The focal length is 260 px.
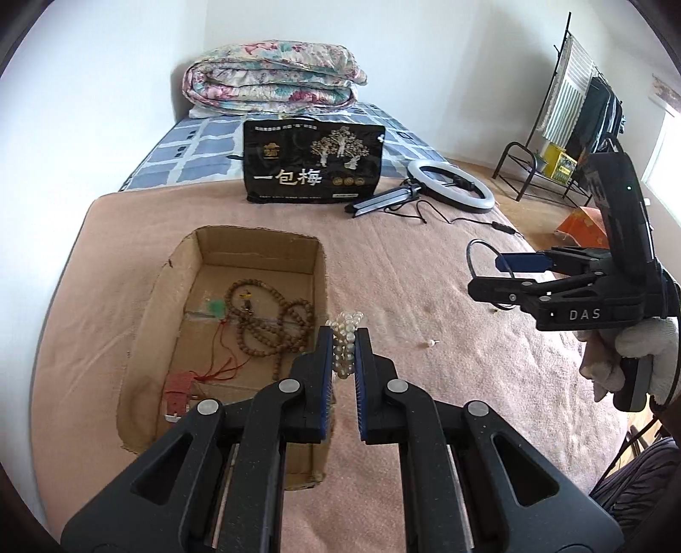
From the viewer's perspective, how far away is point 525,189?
1496mm

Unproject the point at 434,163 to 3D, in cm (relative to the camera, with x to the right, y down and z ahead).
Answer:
(28.0, -31.4, 71.2)

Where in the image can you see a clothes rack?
[574, 119]

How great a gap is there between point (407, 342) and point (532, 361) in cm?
21.4

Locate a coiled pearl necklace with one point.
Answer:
(347,340)

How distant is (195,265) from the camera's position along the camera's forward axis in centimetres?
29.7

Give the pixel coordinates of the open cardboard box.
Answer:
(255, 251)

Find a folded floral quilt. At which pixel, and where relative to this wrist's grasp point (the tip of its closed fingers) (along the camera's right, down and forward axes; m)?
[272, 81], offset (-0.267, -0.760, 0.675)

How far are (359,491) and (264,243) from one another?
0.290 metres

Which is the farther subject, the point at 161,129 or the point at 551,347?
the point at 161,129

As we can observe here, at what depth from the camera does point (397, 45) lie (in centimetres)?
112.8

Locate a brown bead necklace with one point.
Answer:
(272, 319)

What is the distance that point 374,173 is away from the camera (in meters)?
0.441

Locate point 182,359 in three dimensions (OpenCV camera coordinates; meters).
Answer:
(-0.168, 0.096, 0.229)

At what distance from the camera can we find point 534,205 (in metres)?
1.631

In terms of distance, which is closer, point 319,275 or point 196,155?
point 319,275

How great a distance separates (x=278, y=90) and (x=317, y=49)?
0.755 feet

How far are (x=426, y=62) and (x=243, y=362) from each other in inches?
72.27

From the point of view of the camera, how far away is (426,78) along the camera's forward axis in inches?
51.79

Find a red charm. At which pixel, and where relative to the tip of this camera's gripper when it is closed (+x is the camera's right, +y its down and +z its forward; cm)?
(178, 389), offset (-12.6, 6.0, 2.8)

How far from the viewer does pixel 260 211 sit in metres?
0.423

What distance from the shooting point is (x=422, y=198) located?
55.3 centimetres

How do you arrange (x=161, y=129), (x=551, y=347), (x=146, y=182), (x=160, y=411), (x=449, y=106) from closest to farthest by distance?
(x=160, y=411)
(x=551, y=347)
(x=146, y=182)
(x=161, y=129)
(x=449, y=106)
